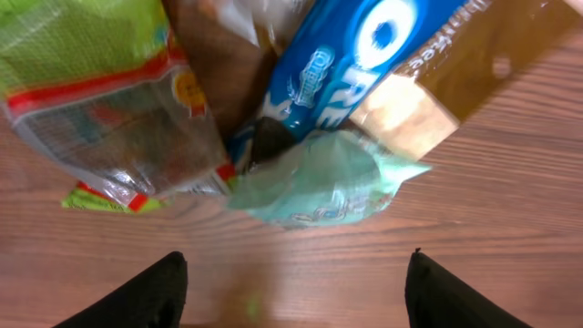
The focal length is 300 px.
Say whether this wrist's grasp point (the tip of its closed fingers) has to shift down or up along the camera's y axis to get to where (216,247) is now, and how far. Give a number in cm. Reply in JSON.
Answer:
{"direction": "down", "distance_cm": 4.4}

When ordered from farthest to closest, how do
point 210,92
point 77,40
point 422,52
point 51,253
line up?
1. point 51,253
2. point 210,92
3. point 422,52
4. point 77,40

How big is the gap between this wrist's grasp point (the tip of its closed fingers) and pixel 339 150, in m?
0.07

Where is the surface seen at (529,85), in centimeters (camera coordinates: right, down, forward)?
(16.1, -5.4, 19.9)

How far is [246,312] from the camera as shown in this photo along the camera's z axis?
33.2cm

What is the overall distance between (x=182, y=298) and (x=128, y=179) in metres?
0.08

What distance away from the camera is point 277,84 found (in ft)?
0.50

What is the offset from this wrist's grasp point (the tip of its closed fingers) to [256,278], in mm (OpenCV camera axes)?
(-36, 82, 205)

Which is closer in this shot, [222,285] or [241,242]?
[241,242]

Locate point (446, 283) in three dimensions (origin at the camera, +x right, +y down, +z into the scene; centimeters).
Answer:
(3.7, 2.9, 7.0)

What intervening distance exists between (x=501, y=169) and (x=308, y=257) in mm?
181

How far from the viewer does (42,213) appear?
10.05 inches

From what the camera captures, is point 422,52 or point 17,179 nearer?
point 422,52

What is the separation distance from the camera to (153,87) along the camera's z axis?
0.17 meters

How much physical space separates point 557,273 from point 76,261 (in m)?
0.48

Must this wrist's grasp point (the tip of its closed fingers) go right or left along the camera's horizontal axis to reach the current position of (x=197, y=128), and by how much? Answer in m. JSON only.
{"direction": "left", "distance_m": 0.054}

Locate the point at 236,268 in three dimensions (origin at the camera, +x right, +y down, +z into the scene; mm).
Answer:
(-56, 103, 293)

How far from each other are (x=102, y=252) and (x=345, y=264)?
23.5 cm

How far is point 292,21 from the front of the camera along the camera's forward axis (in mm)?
178

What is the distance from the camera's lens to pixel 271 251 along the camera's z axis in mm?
281

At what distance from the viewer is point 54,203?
9.85 inches

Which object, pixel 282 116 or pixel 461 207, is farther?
pixel 461 207

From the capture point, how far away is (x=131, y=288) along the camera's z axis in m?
0.07

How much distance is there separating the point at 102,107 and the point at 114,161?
0.03 meters

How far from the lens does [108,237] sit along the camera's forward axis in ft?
0.89

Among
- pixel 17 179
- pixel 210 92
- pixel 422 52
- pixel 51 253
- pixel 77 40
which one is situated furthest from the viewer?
pixel 51 253

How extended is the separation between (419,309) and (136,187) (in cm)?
13.8
